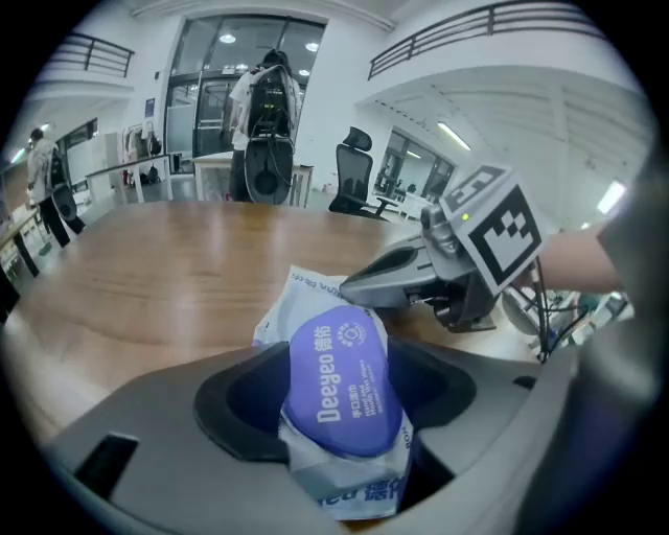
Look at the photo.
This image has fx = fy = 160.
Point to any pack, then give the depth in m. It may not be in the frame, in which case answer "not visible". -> <314, 302>, 0.157 m
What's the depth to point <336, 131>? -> approx. 2.852 m
